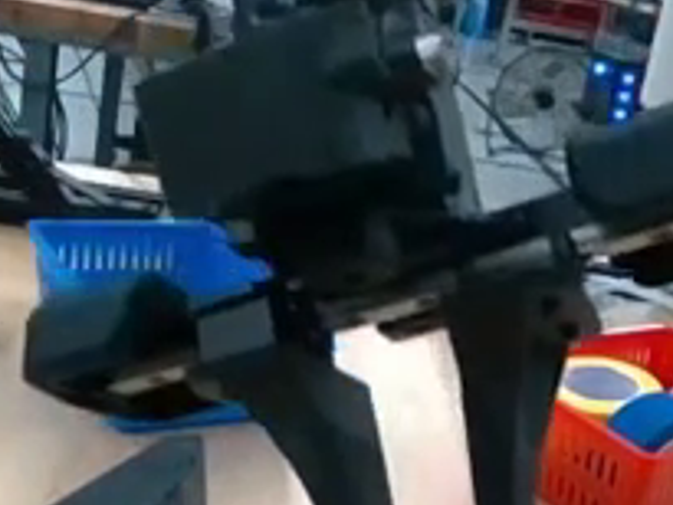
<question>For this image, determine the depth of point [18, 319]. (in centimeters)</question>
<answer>Approximately 58.4 cm.</answer>
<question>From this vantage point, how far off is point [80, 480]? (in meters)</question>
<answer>The depth is 0.441 m.</answer>
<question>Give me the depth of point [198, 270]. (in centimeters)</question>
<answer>Approximately 63.9 cm.</answer>
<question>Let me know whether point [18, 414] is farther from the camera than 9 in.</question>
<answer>Yep</answer>
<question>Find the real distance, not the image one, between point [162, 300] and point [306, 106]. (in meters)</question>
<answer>About 0.081 m apart.</answer>
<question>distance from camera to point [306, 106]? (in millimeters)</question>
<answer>Estimated at 221 mm.</answer>
